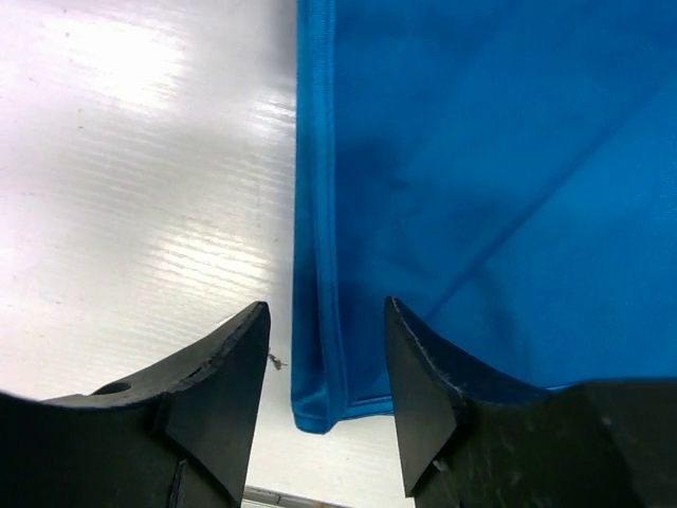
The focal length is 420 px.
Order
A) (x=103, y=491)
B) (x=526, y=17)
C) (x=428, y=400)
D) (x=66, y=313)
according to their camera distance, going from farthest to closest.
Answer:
(x=66, y=313)
(x=526, y=17)
(x=428, y=400)
(x=103, y=491)

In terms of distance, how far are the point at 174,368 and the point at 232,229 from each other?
101 millimetres

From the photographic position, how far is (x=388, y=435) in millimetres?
202

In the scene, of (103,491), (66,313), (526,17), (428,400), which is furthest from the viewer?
(66,313)

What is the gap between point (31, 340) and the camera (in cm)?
18.8

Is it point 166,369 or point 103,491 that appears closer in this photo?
point 103,491

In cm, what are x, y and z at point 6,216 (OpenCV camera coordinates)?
(-14.3, -1.7, 17.7)

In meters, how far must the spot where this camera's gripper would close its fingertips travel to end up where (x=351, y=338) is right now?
0.046

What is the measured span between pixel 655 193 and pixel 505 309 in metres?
0.081

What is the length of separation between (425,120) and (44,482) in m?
0.164

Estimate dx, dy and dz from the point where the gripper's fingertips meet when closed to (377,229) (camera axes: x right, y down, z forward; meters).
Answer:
(0.021, -0.031, 0.031)

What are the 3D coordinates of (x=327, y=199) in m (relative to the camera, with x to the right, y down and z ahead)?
(-0.006, -0.024, 0.177)

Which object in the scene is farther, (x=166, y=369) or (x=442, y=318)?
(x=442, y=318)

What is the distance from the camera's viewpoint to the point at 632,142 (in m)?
0.174

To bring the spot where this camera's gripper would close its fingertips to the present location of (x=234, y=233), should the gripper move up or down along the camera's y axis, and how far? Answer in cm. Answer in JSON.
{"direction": "up", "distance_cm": 2.9}

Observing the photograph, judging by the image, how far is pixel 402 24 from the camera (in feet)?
0.534

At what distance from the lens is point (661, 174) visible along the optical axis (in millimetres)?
176

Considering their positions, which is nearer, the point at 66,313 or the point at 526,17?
the point at 526,17

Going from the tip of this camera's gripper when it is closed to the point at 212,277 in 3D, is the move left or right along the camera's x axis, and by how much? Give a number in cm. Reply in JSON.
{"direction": "left", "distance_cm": 5.2}

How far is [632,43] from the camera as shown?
0.544 feet

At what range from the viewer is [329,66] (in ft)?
0.545

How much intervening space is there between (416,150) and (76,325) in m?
0.169

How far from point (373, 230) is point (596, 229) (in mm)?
97

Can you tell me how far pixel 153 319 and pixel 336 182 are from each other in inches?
4.04

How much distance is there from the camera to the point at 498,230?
18.1 centimetres

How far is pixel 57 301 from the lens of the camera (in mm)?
185

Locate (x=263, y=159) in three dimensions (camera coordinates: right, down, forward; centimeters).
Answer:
(-3.2, -4.1, 17.4)
